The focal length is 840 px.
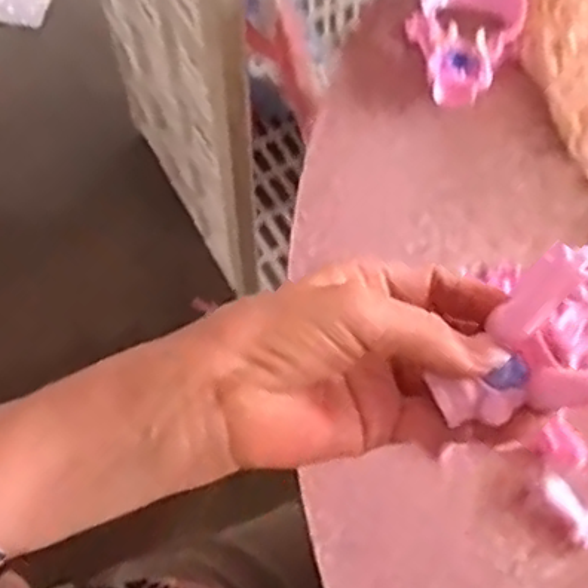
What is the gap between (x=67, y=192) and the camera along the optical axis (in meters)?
1.387

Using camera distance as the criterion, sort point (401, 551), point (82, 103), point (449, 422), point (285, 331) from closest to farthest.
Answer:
1. point (285, 331)
2. point (449, 422)
3. point (401, 551)
4. point (82, 103)

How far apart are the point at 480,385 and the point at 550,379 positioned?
0.082 ft

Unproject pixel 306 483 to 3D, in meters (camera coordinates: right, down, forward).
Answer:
(0.006, 0.097, 0.431)

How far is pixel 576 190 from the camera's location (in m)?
0.505

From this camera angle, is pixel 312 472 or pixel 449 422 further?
pixel 312 472

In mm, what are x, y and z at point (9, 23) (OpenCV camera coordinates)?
(-531, -505, 1535)

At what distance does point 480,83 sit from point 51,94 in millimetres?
1132

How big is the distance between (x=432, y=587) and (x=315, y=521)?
6.4cm

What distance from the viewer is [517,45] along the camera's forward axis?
52.3cm

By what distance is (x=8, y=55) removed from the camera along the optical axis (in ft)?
4.980

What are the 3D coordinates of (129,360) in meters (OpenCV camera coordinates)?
(-0.062, 0.025, 0.313)

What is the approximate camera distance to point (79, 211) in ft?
4.490

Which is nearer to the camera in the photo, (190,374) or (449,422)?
(190,374)

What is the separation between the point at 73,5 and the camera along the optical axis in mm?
1524

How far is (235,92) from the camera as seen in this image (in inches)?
27.41

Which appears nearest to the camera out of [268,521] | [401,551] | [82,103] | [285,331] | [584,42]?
[285,331]

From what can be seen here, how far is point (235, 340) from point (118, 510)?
8.8cm

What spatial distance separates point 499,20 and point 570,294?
0.268 m

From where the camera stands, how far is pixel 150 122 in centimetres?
119.3

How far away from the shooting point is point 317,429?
0.314 metres

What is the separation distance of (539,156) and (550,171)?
0.011 meters

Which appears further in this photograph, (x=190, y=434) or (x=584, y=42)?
(x=584, y=42)
